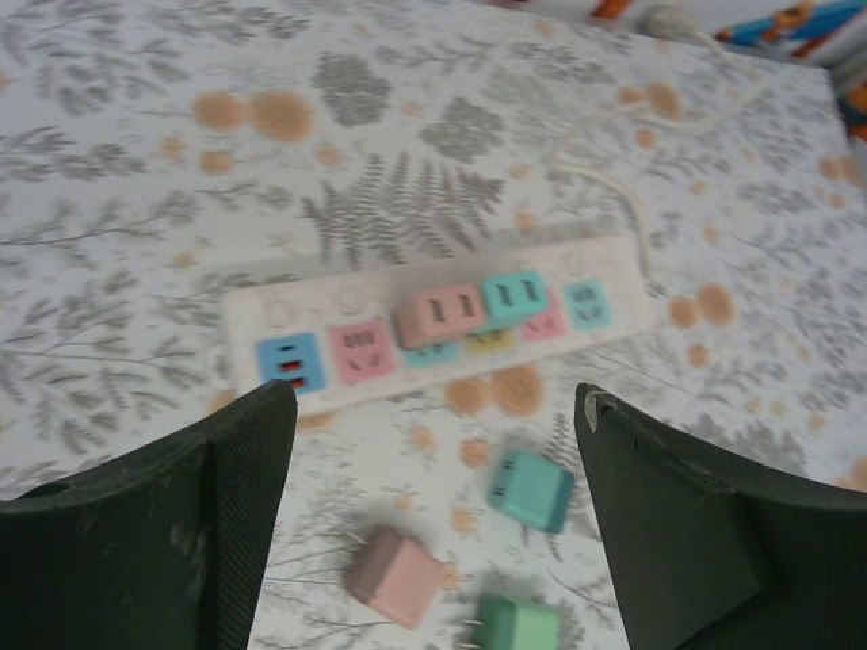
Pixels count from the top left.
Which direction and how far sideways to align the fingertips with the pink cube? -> Left by 19 mm
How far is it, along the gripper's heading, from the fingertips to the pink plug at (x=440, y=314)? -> About 109 mm
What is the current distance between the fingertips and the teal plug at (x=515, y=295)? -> About 169 mm
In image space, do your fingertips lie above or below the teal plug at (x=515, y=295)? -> Below
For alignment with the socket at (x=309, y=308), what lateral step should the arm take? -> Left by 72 mm
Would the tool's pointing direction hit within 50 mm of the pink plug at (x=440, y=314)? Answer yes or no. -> No
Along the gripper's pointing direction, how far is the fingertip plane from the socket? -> About 126 mm
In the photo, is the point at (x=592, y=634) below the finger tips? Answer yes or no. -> Yes
